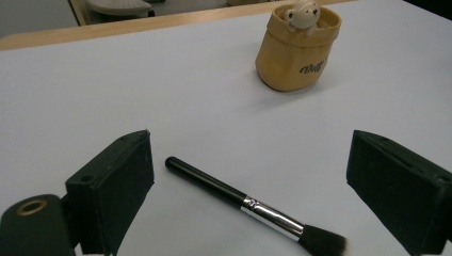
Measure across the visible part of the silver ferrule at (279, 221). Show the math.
True span ≈ 4.5 cm
Edge pixels: (243, 201), (301, 233)
Span in pixels = √((301 - 243)² + (233 - 201)²) = 66 px
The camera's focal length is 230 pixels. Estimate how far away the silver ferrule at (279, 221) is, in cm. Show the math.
Depth = focal length · true span / span in pixels = 230 · 4.5 / 66 = 15.7 cm
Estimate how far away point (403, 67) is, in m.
0.34
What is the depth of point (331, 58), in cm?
34.4
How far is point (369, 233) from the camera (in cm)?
17.3
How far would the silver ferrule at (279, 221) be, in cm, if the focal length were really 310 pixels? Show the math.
Depth = focal length · true span / span in pixels = 310 · 4.5 / 66 = 21.1 cm
